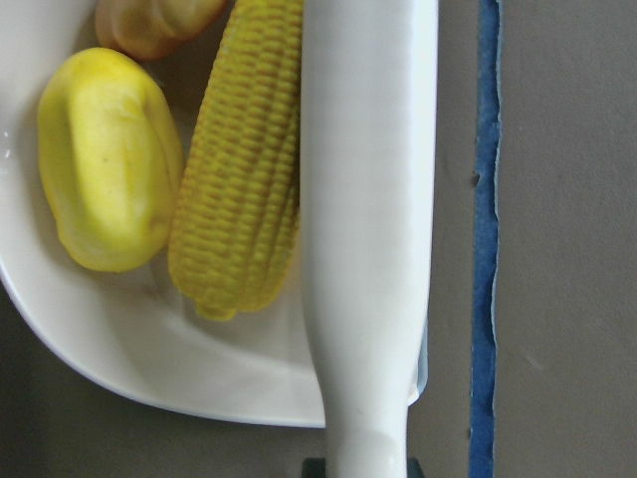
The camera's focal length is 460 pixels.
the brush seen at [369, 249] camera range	4.1 inches
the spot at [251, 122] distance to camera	6.5 inches
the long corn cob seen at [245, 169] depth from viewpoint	6.5 inches
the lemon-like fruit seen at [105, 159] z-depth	6.9 inches
